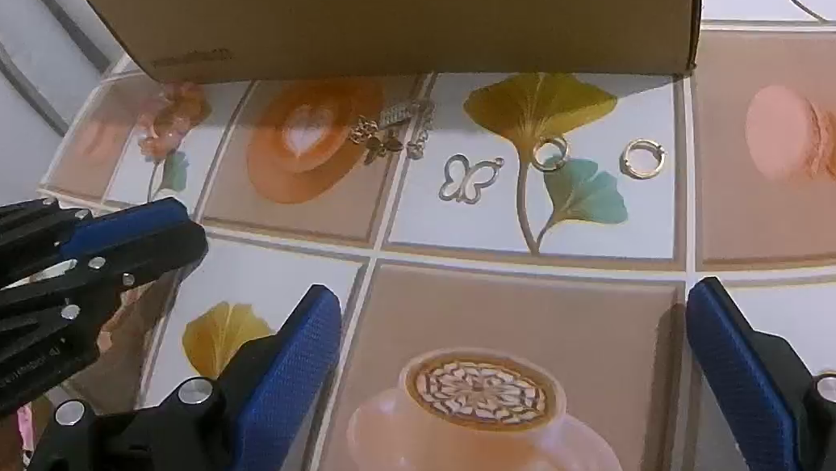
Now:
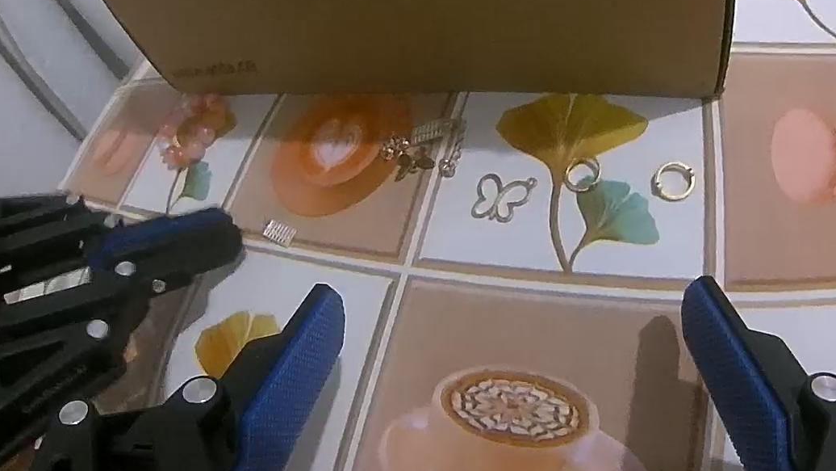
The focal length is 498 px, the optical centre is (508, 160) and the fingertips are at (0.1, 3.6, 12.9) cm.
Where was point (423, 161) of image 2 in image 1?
[392, 144]
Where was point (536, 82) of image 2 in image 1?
[505, 62]
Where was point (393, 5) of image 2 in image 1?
out of view
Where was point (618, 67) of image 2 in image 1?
[587, 45]
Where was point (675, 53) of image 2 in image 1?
[644, 30]
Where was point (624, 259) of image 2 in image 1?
[592, 239]
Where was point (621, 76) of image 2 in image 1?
[590, 54]
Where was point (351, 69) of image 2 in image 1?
[321, 53]
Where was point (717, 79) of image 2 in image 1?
[688, 56]
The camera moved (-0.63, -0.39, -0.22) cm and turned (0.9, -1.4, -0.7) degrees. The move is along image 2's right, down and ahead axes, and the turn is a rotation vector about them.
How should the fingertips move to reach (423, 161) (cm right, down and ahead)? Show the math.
Match in image 1: (392, 144)
Lens distortion: too large to triangulate
Estimated depth: about 17.7 cm
Right of the camera = (x - centre x) * depth / focal length = (423 - 508) * 17.7 / 498 = -3.0 cm
Down from the camera = (y - centre y) * depth / focal length = (161 - 160) * 17.7 / 498 = 0.0 cm
From the fingertips = (right, down, depth) - fingertips = (-3.0, 0.0, 17.7) - (0.1, 3.6, 12.9) = (-3.1, -3.6, 4.8) cm
If I closed now, would that point be between the fingertips? no
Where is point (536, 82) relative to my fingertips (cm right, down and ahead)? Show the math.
Match in image 1: (505, 62)
Lens distortion: small
With the camera's turn undone = (505, 62) rotated by (-0.9, 1.4, 0.7) degrees = (518, 70)
Shift in x = 518 - 536 = -18 px
Pixels from centre = 518 - 508 = 10 px
Depth = (focal length * move right - pixels from centre * move ahead) / shift = (498 * (-0.63) - 10 * (-0.22)) / (-18) = (-313.74 - (-2.2)) / (-18) = -311.54 / (-18) = 17.3 cm
Right of the camera = (x - centre x) * depth / focal length = (536 - 508) * 17.3 / 498 = 1.0 cm
Down from the camera = (y - centre y) * depth / focal length = (82 - 160) * 17.3 / 498 = -2.7 cm
From the fingertips = (right, down, depth) - fingertips = (1.0, -2.7, 17.3) - (0.1, 3.6, 12.9) = (0.9, -6.3, 4.4) cm
If I closed now, would that point be between the fingertips? no
